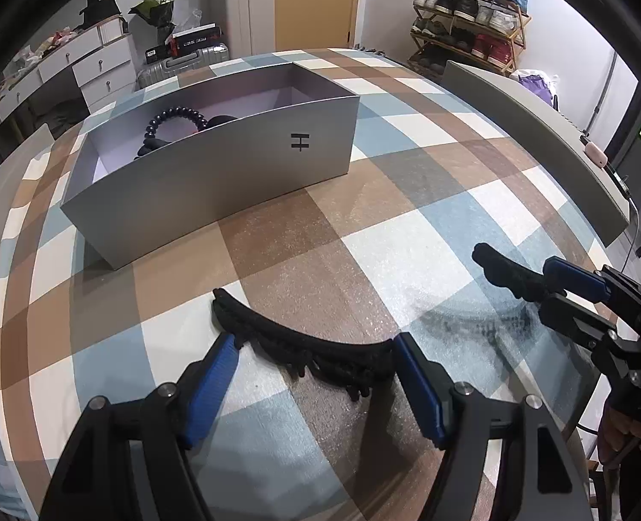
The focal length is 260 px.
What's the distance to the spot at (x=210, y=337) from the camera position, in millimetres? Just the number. 119
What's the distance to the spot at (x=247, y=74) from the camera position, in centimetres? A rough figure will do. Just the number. 17
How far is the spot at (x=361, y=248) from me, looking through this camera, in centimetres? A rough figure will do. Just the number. 15
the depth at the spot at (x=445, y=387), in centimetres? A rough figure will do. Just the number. 7
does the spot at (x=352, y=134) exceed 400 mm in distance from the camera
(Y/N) N
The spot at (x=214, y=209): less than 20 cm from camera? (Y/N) Y
